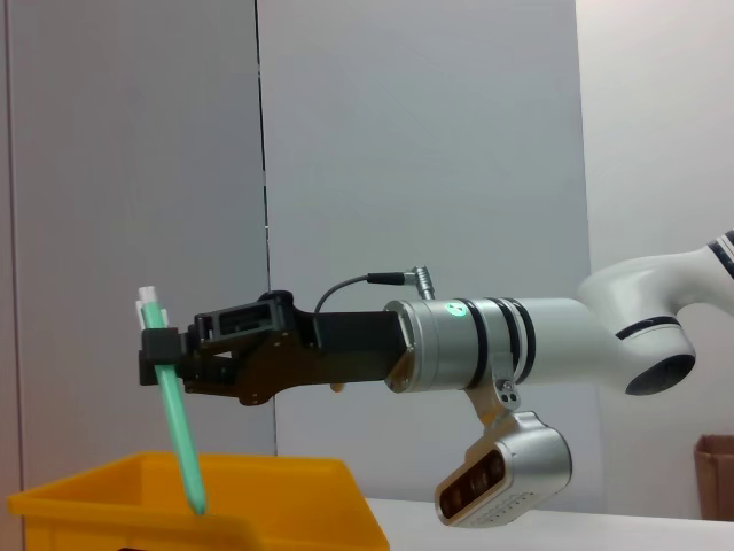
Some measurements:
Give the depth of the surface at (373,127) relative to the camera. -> 89.0 centimeters.
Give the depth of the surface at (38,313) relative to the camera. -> 56.3 centimeters.
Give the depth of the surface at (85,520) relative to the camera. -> 44.1 centimeters.
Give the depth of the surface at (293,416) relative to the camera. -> 91.6 centimeters.
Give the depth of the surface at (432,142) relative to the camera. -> 86.7 centimeters.
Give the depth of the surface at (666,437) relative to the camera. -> 254.0 centimeters.
